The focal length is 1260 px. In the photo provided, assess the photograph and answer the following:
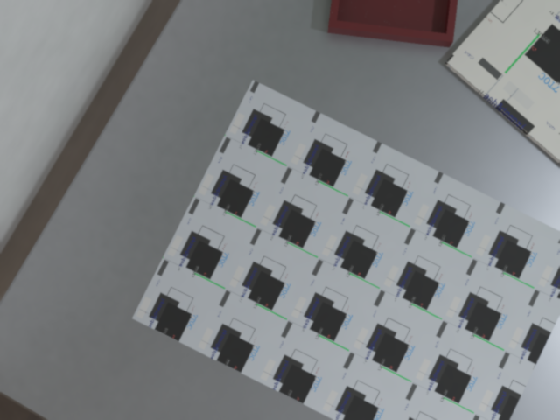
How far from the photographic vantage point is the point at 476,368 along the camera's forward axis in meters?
0.978

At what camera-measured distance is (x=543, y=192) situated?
3.247 ft

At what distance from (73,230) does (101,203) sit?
0.030 metres

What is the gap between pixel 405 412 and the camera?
0.975 m

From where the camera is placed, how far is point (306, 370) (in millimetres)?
978

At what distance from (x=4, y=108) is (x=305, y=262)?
0.282m

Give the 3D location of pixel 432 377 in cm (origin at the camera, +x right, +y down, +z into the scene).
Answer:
(11.8, 13.0, 97.7)

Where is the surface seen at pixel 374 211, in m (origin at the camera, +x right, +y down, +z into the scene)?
(0.074, 0.001, 0.988)

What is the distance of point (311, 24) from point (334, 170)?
0.385ft

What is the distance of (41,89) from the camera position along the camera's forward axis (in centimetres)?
87.3

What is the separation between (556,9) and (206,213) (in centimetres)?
31.8

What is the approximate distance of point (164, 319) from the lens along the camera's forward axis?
98.1cm

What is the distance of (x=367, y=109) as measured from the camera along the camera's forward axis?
99.5 cm

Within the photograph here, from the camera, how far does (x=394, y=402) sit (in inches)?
38.42

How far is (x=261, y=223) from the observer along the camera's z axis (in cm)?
98.7

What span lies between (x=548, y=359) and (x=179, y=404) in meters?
0.288

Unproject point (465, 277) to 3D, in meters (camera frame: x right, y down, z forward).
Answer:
(0.145, 0.053, 0.984)

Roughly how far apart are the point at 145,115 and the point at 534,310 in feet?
1.117
